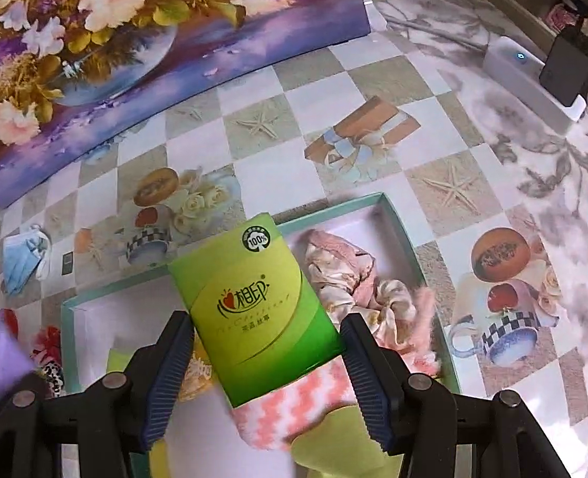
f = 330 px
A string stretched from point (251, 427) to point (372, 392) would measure 116 mm.
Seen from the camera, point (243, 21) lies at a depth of 274 mm.
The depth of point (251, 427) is 165 mm.
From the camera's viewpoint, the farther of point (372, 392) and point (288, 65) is point (288, 65).
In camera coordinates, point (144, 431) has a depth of 59 mm.
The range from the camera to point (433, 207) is 232 mm.
